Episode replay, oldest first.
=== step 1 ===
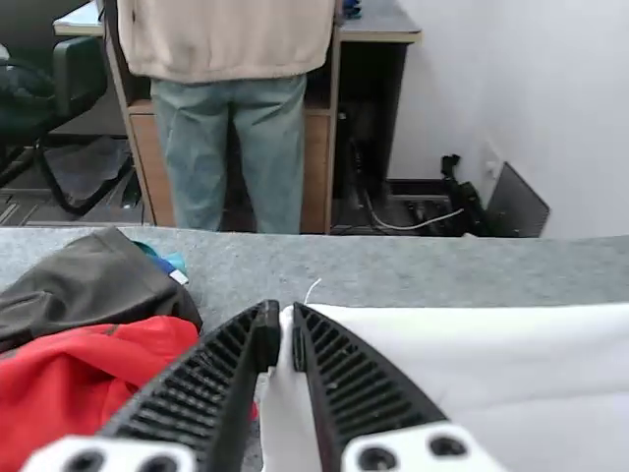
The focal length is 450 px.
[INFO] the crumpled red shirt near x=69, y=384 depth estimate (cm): 24.5
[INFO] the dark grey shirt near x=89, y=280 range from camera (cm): 34.1
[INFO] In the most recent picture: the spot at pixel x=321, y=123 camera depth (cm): 113.2
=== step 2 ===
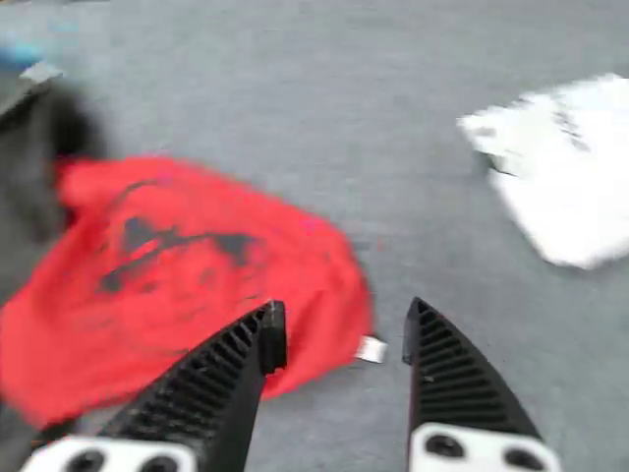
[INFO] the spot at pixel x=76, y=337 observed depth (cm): 31.4
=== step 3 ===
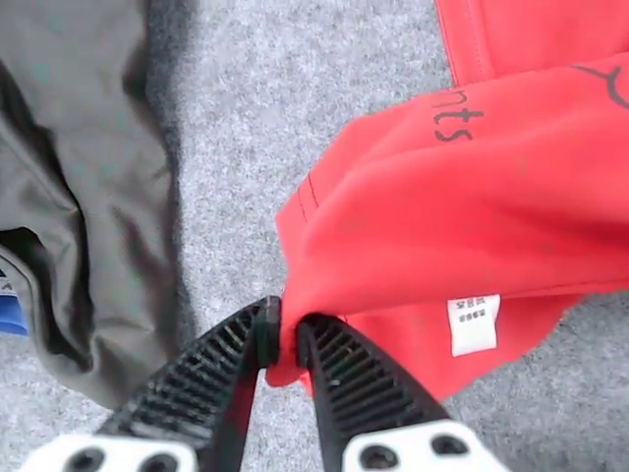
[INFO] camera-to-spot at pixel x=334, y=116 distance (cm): 20.8
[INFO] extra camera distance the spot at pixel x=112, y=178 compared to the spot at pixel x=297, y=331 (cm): 8.9
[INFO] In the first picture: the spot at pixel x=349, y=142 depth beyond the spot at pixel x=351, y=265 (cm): 124.2
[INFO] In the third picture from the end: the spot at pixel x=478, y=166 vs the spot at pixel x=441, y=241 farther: spot at pixel x=478, y=166
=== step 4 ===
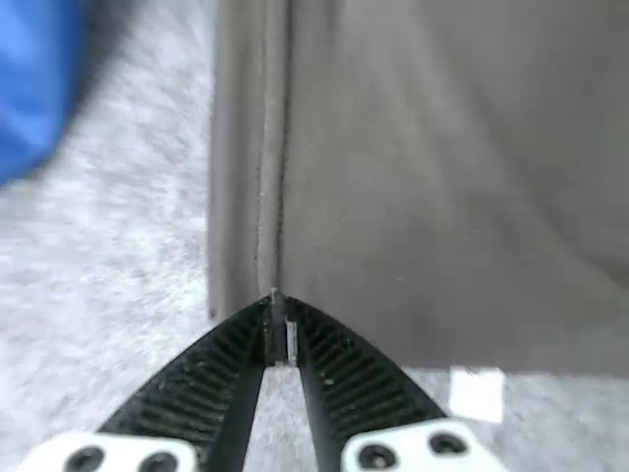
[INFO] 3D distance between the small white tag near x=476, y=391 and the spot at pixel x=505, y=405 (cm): 1.2
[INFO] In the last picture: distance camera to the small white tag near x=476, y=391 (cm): 15.1
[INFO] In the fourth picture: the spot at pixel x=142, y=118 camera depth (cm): 12.8
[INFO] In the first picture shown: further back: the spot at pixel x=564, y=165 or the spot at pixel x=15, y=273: spot at pixel x=564, y=165
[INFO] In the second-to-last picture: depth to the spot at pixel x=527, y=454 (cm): 18.9
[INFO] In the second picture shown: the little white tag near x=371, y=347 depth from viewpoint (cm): 33.4
